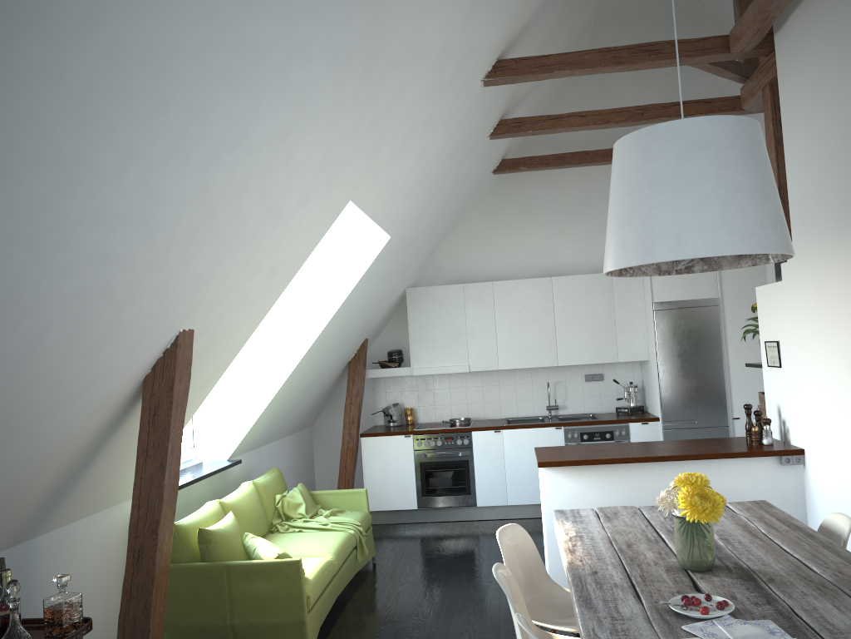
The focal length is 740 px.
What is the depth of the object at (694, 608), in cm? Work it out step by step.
Opposite edges: (681, 610), (712, 610)
True size ≈ 9.9 cm
Apparent size = 712 − 681 = 31 px
Depth = focal length × true size ÷ apparent size = 740 × 9.9 ÷ 31 = 236.3 cm
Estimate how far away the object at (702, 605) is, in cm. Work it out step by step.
Opposite edges: (670, 605), (734, 605)
True size ≈ 21.1 cm
Apparent size = 734 − 670 = 64 px
Depth = focal length × true size ÷ apparent size = 740 × 21.1 ÷ 64 = 244.0 cm
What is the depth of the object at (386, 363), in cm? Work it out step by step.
Opposite edges: (372, 362), (400, 366)
True size ≈ 30.1 cm
Apparent size = √((400 − 372)² + (366 − 362)²) = 28 px
Depth = focal length × true size ÷ apparent size = 740 × 30.1 ÷ 28 = 795.5 cm
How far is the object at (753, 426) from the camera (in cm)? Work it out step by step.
Opposite edges: (750, 403), (753, 444)
True size ≈ 28.4 cm
Apparent size = √((753 − 750)² + (444 − 403)²) = 41 px
Depth = focal length × true size ÷ apparent size = 740 × 28.4 ÷ 41 = 512.6 cm
